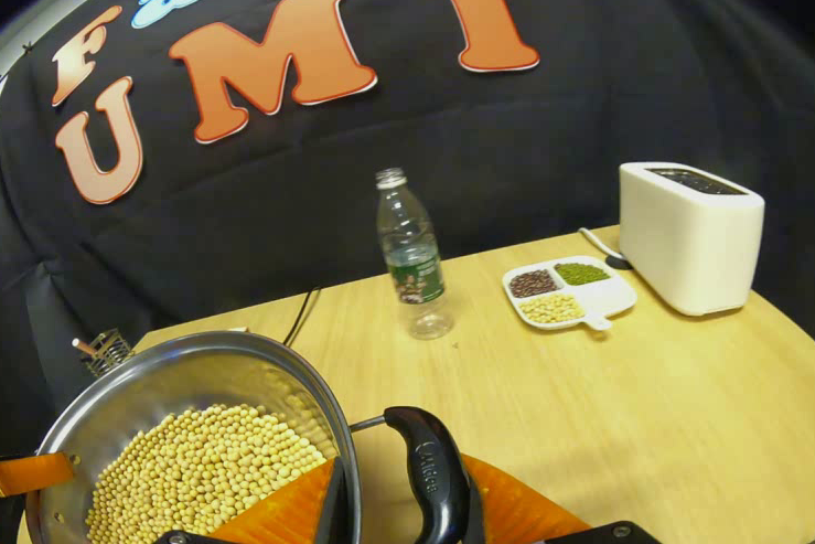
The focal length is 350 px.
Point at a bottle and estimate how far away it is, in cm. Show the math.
Pixel: (410, 253)
Opposite edges: (385, 260), (437, 247)
Apparent span = √((437 - 385)² + (260 - 247)²) = 54 px
Actual span ≈ 5.9 cm
Distance from the camera = focal length · actual span / apparent span = 350 · 5.9 / 54 = 38.2 cm
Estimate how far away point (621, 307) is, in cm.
35.4
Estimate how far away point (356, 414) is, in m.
0.344
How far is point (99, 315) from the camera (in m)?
0.740
